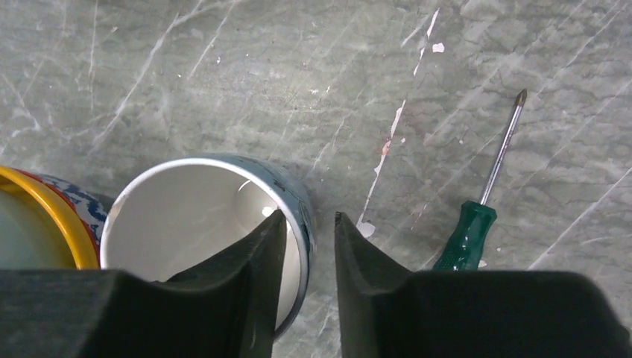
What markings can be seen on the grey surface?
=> The grey surface has pale, irregular streaks resembling the veins of marble.
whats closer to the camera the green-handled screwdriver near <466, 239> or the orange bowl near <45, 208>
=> orange bowl
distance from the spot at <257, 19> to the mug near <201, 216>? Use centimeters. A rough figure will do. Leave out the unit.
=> 13
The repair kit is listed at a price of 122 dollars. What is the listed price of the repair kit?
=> 122 dollars.
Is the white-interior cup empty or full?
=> It appears empty.
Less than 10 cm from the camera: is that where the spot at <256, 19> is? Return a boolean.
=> False
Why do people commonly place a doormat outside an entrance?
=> A doormat allows people to wipe dirt and moisture from their shoes before entering.
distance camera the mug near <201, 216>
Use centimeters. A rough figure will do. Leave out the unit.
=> 18
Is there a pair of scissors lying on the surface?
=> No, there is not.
